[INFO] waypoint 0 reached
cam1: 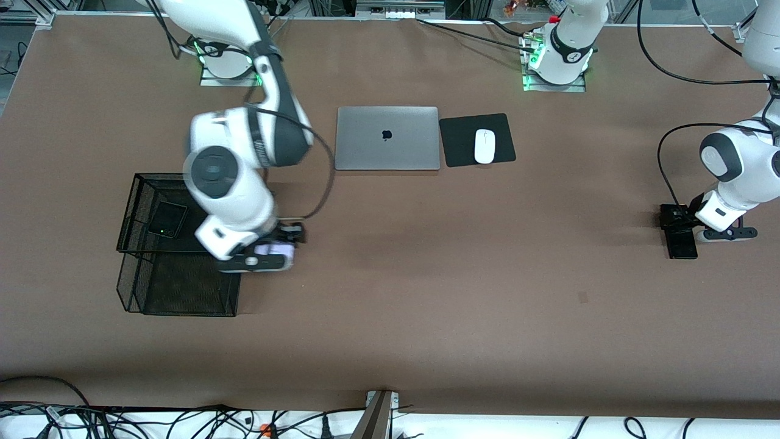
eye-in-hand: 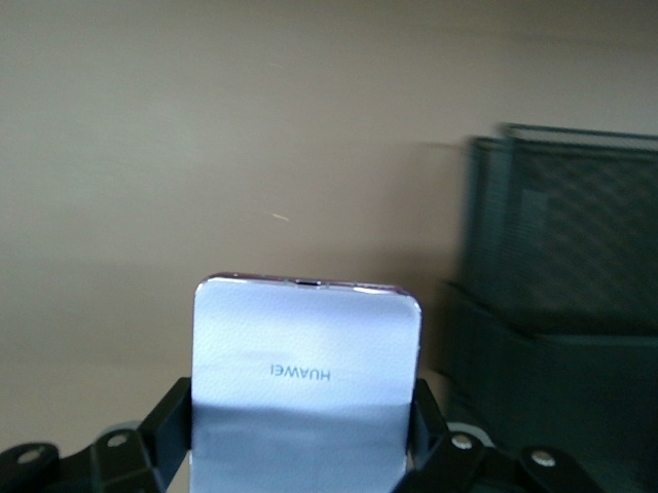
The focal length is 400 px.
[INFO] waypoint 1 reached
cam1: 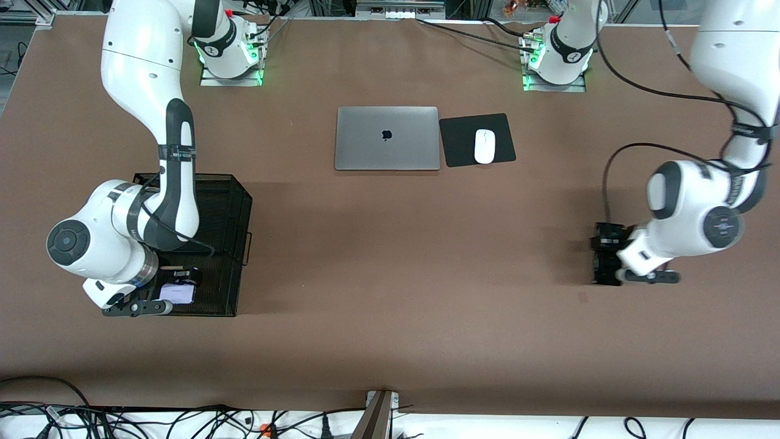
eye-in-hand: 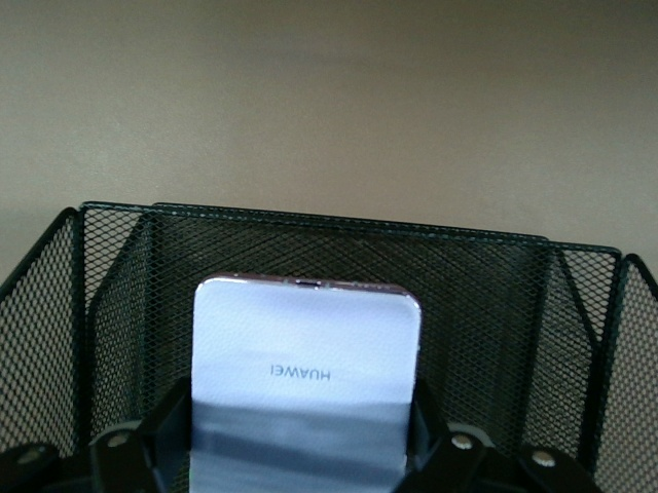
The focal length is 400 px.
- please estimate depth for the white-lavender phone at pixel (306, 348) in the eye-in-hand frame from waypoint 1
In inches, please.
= 5.0
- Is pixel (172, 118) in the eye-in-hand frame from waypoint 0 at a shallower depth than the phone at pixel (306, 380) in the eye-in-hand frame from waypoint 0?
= Nope
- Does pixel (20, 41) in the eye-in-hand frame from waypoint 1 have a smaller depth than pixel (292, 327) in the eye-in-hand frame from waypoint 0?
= Nope
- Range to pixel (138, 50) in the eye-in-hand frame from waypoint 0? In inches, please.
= 13.4
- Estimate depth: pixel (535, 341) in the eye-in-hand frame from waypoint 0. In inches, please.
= 9.5
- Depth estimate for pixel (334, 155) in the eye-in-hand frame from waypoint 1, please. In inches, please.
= 9.3
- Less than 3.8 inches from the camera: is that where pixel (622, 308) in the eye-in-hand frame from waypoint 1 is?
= Nope
